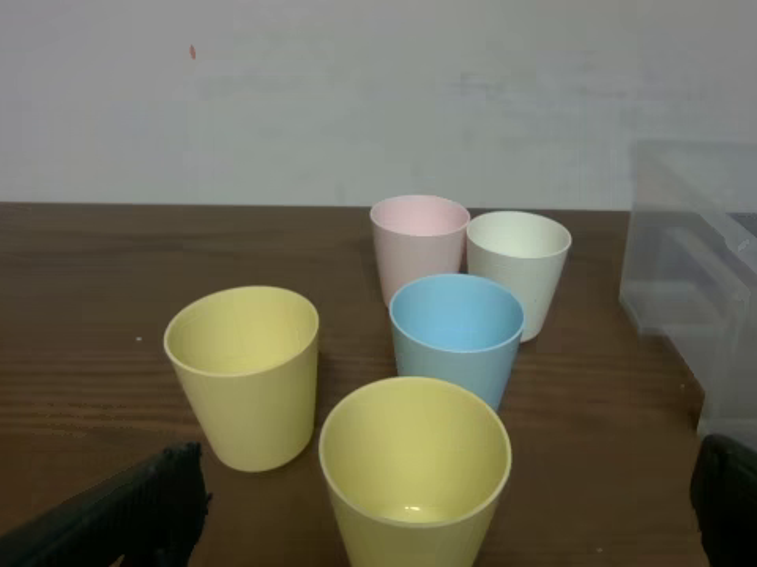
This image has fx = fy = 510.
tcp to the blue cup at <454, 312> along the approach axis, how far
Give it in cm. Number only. 21.0
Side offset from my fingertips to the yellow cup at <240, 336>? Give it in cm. left 11.4
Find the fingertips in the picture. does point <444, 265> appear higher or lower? higher
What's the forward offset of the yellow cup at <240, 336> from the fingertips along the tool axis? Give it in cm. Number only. 18.0
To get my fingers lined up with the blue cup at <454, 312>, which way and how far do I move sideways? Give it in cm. right 1.0
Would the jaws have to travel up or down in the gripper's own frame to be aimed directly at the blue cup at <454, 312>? down
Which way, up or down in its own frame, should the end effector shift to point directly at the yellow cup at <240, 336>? down
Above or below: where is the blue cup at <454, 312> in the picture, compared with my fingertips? above
